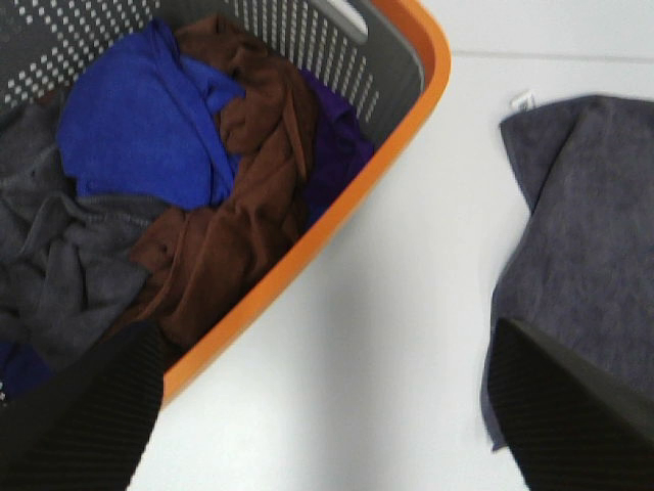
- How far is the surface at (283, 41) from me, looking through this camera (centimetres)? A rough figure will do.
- Maybe 44 centimetres.
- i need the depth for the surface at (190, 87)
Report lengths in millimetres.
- Roughly 400 millimetres from the viewpoint.
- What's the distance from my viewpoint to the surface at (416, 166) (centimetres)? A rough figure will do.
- Maybe 48 centimetres.
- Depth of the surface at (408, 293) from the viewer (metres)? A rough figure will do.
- Depth: 0.45 metres.
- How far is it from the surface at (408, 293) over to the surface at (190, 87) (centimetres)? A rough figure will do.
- Around 25 centimetres.
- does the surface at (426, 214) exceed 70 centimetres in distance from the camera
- no
